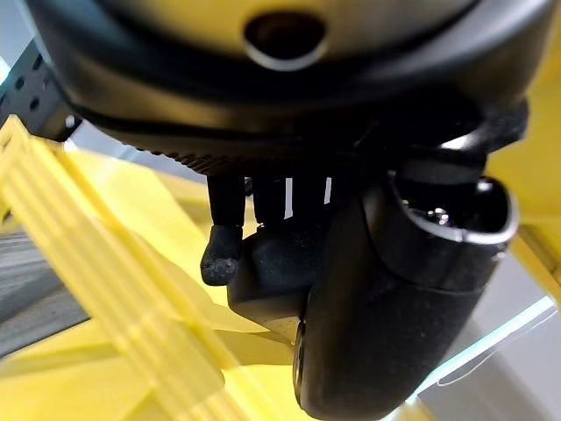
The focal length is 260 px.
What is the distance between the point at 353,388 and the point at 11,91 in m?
0.329

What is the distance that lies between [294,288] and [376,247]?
50mm

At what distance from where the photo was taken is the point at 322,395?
0.083m

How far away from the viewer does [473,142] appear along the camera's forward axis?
0.175ft

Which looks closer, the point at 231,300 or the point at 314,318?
the point at 314,318

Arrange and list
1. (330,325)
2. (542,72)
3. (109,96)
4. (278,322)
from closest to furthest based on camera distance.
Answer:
(109,96) < (330,325) < (278,322) < (542,72)

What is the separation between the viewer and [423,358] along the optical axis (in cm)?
6.7

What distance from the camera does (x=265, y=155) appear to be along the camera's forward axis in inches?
2.48

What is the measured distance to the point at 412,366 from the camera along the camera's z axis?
0.226ft

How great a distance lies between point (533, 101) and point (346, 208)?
1.037ft

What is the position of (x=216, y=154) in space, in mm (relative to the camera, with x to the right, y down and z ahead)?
(-20, -17, 66)

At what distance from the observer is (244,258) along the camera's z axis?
116 millimetres

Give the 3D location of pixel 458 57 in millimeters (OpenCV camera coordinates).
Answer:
(26, -26, 42)

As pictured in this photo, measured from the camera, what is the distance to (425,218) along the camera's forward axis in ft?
0.183

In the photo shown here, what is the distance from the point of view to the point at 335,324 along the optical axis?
70 millimetres

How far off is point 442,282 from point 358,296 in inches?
0.70

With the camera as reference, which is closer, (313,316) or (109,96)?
(109,96)

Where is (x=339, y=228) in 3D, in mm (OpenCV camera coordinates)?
(11, 2, 66)

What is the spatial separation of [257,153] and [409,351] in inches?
2.41

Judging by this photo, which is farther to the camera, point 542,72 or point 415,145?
point 542,72

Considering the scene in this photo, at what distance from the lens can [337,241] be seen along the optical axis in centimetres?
6.7

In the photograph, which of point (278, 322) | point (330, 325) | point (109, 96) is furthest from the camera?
point (278, 322)
